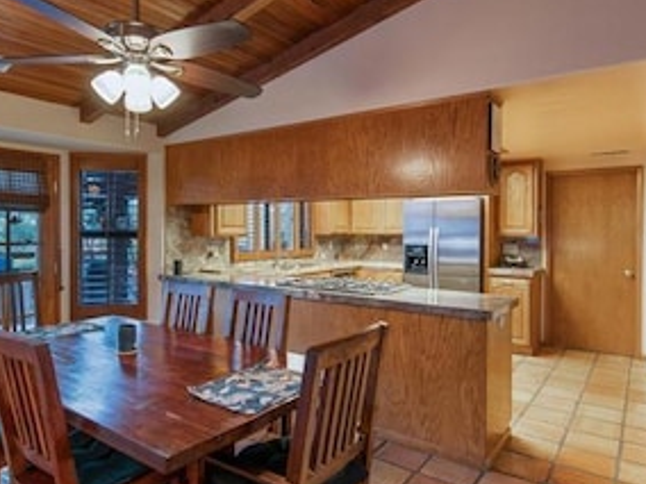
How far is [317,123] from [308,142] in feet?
0.52

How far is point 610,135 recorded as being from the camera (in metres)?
4.08

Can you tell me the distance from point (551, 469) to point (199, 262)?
3433 mm

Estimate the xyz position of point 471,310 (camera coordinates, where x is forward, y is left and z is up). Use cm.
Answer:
(286, -82, -38)

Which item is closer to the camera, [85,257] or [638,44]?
[638,44]

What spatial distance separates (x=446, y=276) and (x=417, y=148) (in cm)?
187

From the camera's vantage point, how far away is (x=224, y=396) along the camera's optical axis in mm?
1756

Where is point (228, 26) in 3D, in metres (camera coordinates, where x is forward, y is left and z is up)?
(1.84, 0.37, 0.82)

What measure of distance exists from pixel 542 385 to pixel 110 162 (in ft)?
14.0

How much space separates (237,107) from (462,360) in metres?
2.61

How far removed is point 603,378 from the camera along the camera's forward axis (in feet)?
14.6

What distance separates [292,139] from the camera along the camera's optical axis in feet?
12.7

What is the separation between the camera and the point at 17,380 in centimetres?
158

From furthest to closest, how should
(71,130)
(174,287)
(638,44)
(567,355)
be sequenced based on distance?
(567,355) > (71,130) > (174,287) > (638,44)

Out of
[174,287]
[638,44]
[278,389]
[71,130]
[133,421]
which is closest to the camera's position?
[133,421]

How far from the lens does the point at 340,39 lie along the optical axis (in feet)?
11.3

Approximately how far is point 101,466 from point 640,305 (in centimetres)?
522

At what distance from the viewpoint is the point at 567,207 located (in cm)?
549

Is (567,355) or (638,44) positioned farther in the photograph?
(567,355)

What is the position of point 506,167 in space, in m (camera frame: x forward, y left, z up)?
(5.44, -1.93, 0.82)

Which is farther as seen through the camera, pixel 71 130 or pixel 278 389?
pixel 71 130

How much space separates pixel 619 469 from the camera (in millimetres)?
2842

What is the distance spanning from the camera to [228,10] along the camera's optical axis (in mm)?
2854
